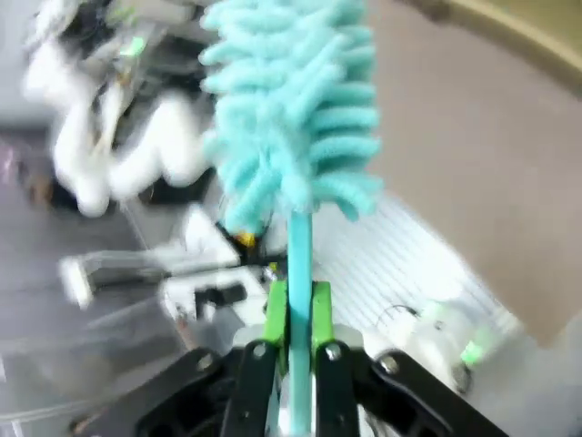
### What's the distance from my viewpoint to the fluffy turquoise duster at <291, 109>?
Somewhere near 3.9 in.

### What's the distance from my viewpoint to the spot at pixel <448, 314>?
Somewhere near 26.0 in.

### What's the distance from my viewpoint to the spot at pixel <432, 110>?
Somewhere near 23.8 in.

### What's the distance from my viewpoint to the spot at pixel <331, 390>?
Somewhere near 3.3 in.

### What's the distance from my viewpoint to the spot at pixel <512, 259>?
Somewhere near 20.5 in.

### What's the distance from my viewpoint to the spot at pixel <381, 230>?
Somewhere near 33.8 in.

